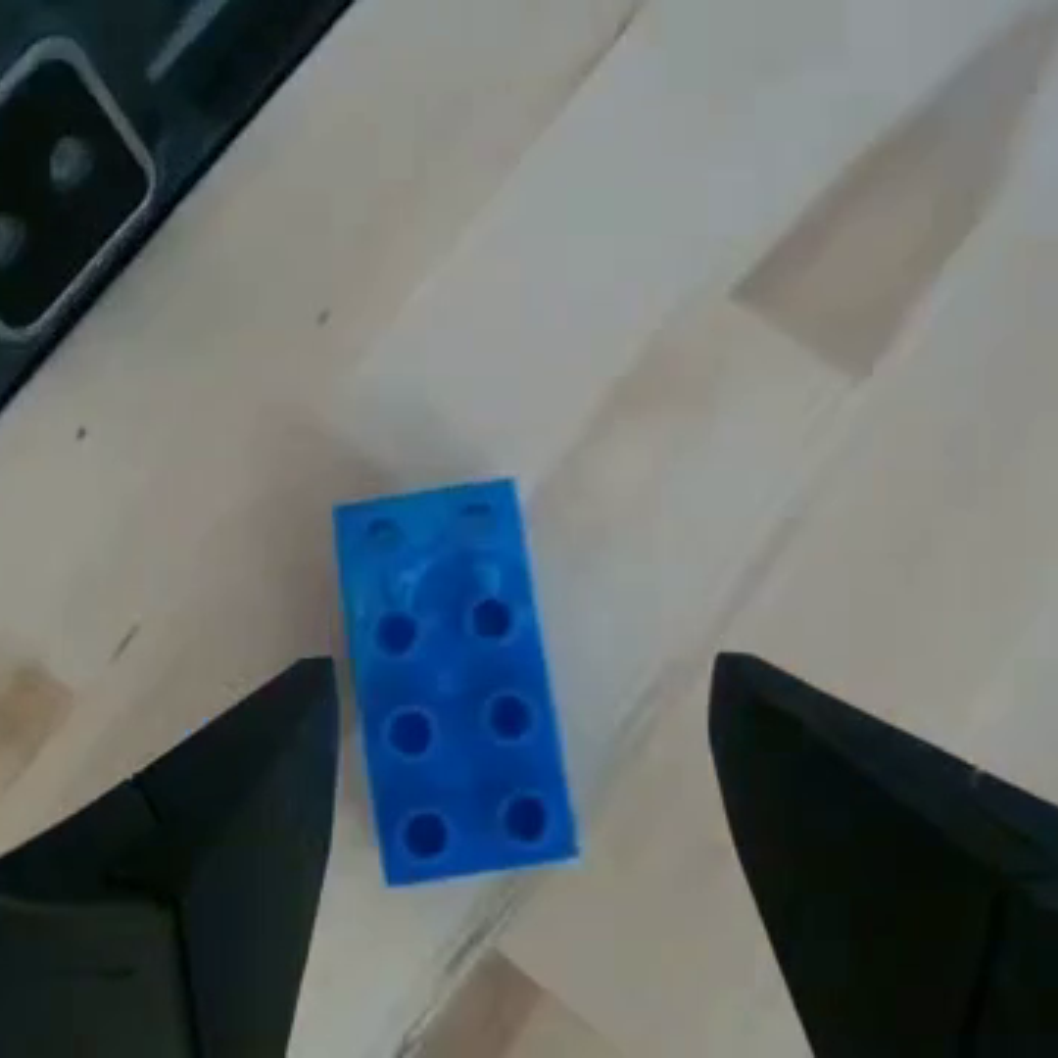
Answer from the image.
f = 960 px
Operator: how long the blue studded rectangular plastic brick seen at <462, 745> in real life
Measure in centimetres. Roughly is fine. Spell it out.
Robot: Six centimetres.
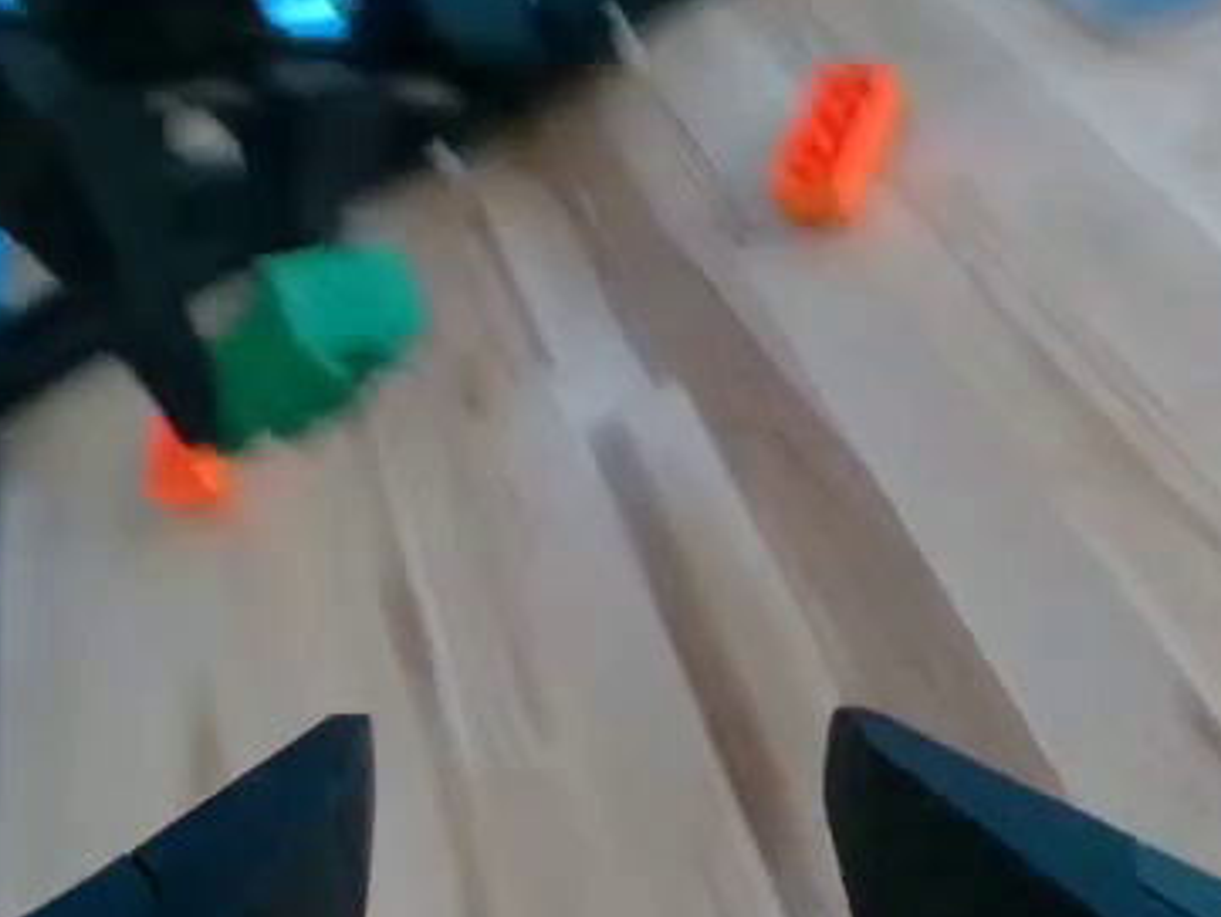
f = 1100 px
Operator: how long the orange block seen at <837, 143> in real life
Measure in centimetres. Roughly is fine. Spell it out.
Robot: Seven centimetres.
